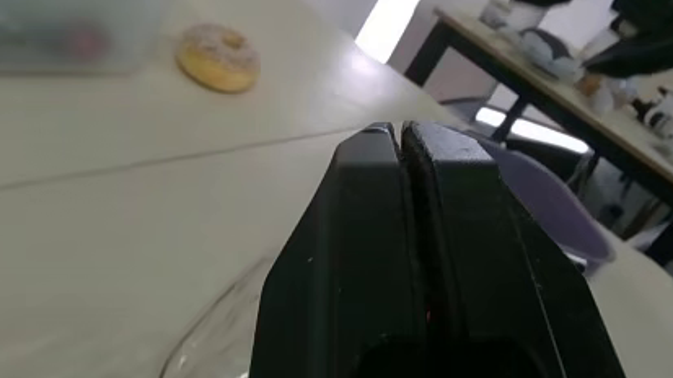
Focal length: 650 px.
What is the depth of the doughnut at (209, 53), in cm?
58.0
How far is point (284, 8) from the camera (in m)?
0.856
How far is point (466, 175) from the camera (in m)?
0.075
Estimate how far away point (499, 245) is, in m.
0.066
